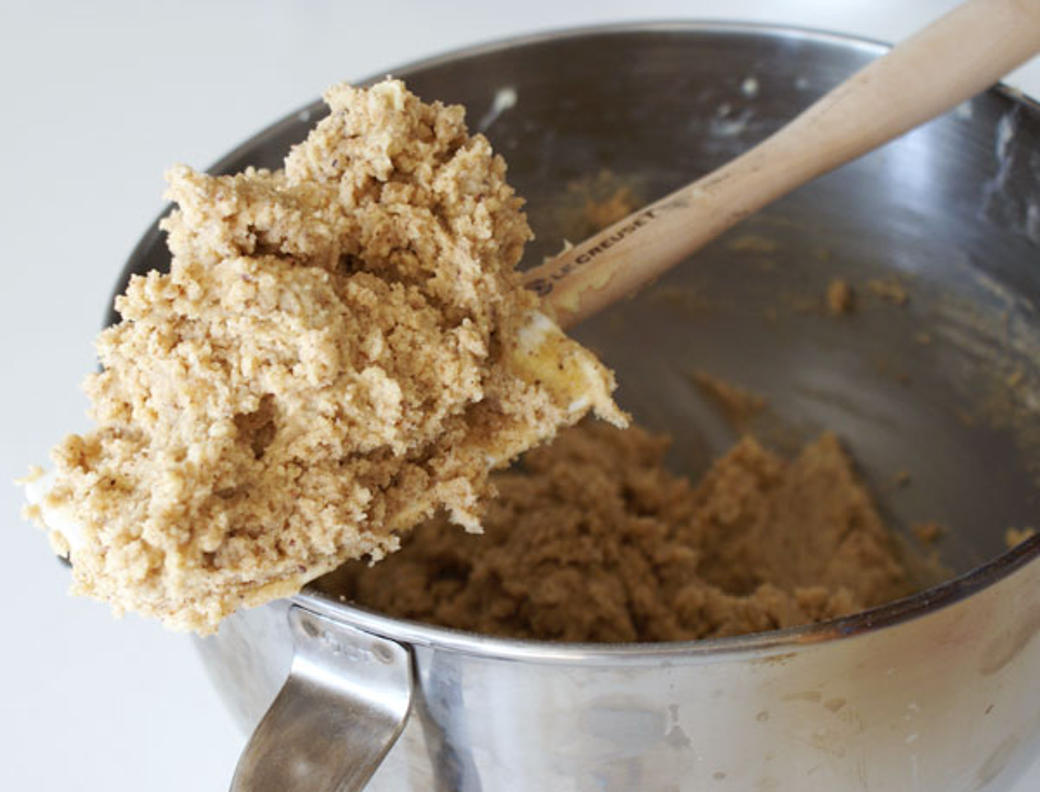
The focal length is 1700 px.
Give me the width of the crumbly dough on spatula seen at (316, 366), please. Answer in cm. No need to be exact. 8 centimeters
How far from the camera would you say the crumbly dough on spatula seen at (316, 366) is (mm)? 294 millimeters
